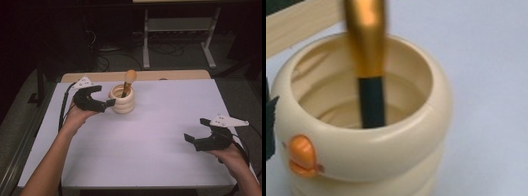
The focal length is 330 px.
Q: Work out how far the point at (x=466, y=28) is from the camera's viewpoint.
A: around 39.8 centimeters
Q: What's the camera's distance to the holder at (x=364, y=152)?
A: around 16.0 centimeters
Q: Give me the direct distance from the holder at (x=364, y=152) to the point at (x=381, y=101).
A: around 4.8 centimeters
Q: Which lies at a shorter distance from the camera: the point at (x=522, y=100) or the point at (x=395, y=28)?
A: the point at (x=522, y=100)
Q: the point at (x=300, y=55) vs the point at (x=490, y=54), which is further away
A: the point at (x=490, y=54)
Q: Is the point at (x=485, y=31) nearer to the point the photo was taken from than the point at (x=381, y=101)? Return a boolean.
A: false
